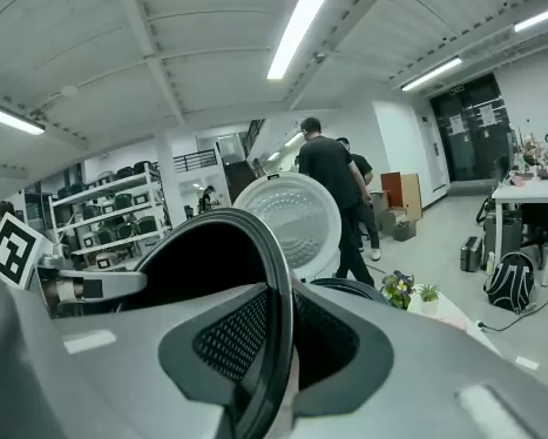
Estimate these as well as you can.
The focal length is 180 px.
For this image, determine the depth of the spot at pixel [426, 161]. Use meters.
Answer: 3.034 m
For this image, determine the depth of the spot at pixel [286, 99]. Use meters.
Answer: 2.994 m
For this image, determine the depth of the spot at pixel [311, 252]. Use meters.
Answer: 0.439 m
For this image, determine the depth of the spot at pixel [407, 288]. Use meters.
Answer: 0.383 m
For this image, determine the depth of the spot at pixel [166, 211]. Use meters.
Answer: 2.752 m
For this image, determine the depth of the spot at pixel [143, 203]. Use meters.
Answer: 2.348 m
